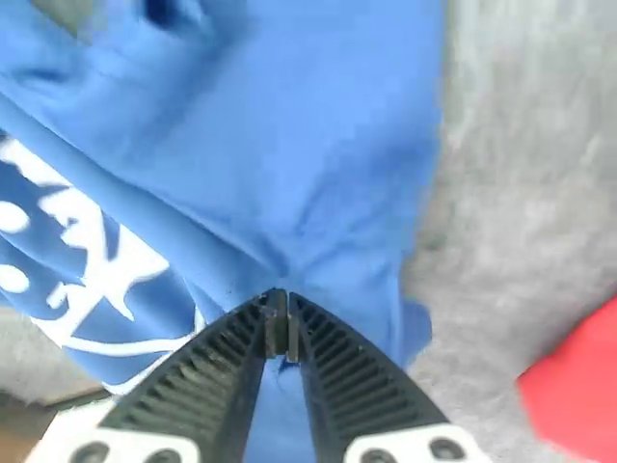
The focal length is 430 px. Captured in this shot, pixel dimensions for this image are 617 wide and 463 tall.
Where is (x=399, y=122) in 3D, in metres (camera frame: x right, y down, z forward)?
(0.025, -0.034, 0.136)

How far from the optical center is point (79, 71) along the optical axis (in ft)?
0.425

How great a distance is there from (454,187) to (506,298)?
0.060 meters

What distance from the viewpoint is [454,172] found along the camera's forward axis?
0.154 metres

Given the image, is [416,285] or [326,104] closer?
[326,104]

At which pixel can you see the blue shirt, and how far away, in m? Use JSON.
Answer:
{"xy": [289, 144], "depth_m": 0.142}

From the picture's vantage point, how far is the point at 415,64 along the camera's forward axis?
12.7cm

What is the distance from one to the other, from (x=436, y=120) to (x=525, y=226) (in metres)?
0.057

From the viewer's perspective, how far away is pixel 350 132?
0.453ft

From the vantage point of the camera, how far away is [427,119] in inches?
5.40

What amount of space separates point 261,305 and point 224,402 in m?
0.038

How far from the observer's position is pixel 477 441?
9.57 inches

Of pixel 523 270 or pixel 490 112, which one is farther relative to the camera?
pixel 523 270

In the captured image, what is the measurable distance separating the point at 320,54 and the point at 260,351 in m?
0.085

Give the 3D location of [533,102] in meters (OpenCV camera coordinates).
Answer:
(0.068, -0.041, 0.137)

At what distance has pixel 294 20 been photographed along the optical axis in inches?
4.80

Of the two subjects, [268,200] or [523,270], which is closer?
[268,200]

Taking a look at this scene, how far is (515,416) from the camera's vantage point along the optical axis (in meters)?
0.228

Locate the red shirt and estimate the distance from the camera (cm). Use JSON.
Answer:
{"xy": [577, 404], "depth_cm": 17.8}
